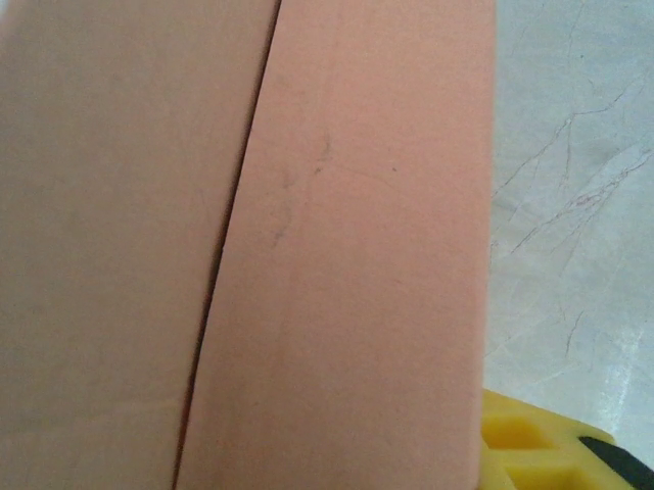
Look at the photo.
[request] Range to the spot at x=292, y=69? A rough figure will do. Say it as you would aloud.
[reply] seven centimetres
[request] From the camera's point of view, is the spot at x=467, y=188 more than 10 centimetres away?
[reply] no
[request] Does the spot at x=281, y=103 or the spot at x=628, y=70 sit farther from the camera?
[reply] the spot at x=628, y=70
